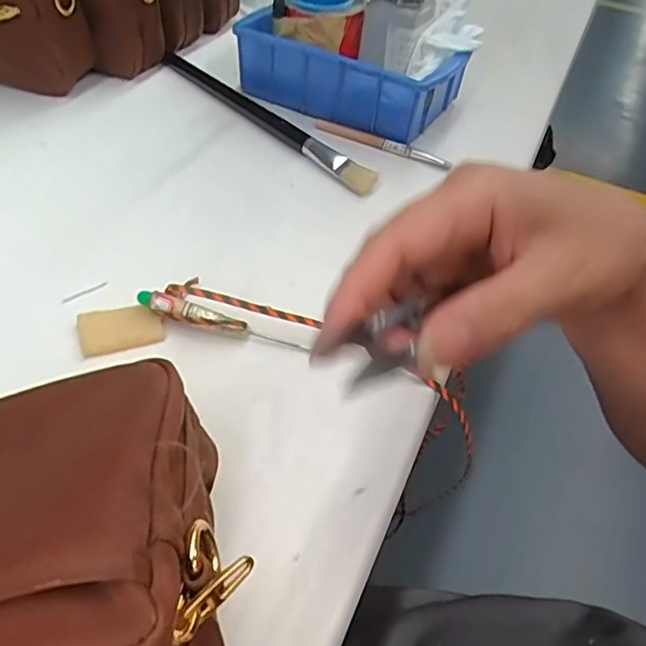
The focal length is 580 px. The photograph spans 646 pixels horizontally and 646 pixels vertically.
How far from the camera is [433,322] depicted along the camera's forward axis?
18.2 centimetres

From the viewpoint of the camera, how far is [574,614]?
0.429 m

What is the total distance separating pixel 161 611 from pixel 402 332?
11.4 cm

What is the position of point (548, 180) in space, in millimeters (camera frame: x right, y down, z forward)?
(81, -51, 207)

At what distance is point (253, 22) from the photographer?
0.555 metres

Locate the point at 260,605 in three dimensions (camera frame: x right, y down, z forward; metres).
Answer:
(-0.027, 0.120, 0.247)

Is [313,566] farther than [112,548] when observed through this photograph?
Yes

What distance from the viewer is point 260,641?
23.7 centimetres

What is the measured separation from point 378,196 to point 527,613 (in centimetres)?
34.2

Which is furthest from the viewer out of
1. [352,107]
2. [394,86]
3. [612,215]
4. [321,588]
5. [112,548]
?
[352,107]

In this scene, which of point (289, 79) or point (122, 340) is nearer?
point (122, 340)

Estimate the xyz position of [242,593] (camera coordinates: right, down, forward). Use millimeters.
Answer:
(-35, 116, 249)

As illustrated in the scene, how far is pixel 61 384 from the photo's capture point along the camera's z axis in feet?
0.707

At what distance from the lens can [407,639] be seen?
0.438 meters

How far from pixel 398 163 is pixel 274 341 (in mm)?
235

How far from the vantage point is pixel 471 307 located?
18.3 cm

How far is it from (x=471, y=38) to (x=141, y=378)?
0.491m

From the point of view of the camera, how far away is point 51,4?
1.584 feet

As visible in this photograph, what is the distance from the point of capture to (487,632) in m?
0.426

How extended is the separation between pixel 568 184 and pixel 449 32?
1.239 ft

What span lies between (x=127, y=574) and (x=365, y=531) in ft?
0.501

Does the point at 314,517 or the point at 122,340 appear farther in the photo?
the point at 122,340

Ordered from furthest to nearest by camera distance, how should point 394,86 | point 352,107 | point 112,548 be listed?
1. point 352,107
2. point 394,86
3. point 112,548
